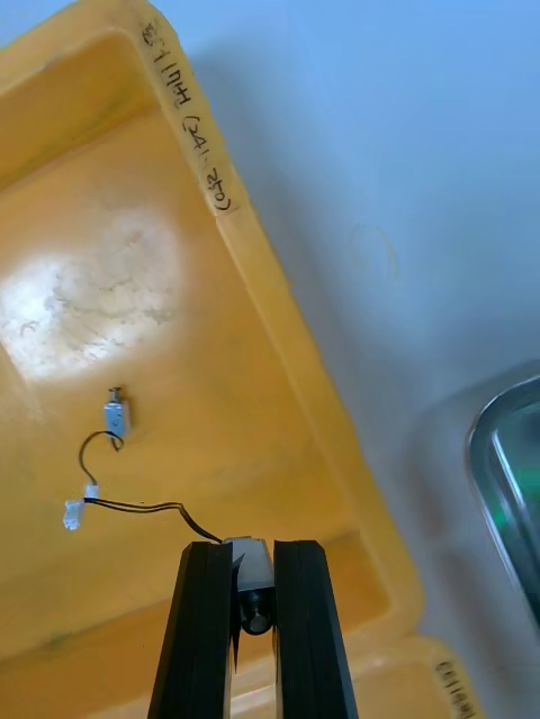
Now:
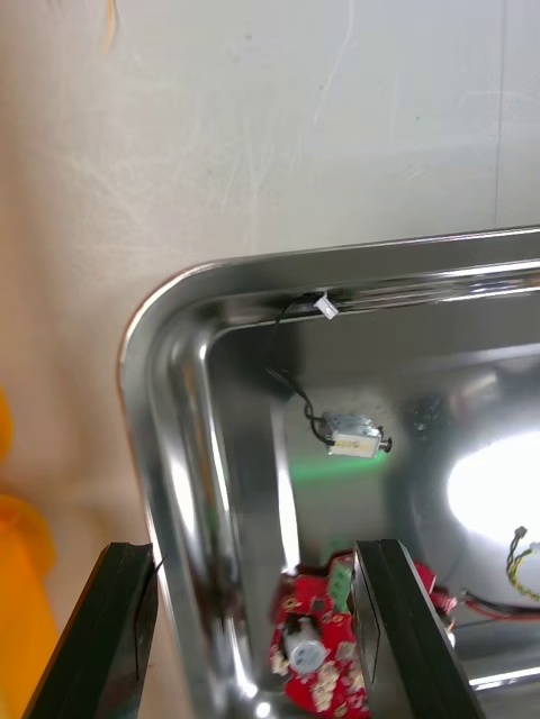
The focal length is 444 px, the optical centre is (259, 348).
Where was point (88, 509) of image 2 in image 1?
[428, 562]
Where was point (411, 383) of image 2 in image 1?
out of view
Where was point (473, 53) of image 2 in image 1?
out of view
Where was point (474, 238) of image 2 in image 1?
out of view
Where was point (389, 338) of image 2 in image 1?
out of view
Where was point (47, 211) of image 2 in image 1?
[371, 379]
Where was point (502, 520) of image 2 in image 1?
out of view
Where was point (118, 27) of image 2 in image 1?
[395, 264]
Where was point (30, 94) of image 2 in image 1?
[351, 317]
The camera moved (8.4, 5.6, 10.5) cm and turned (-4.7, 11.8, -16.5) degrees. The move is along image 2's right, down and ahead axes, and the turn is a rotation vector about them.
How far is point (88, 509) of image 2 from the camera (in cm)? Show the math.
In image 1: (428, 562)
Lens distortion: small
Without the rotation = (428, 562) rotated by (4.7, -11.8, 16.5) degrees = (270, 535)
Parallax in x = 270 - 88 = 182 px
Pixels from centre = 270 - 259 = 11 px
Depth = (focal length * move right - pixels from centre * move ahead) / parallax = (444 * 8.4 - 11 * 10.5) / 182 = (3729.6 - 115.5) / 182 = 3614.1 / 182 = 19.9 cm
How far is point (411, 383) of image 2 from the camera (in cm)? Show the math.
In image 1: out of view, so can't triangulate
Depth ~ 18.9 cm
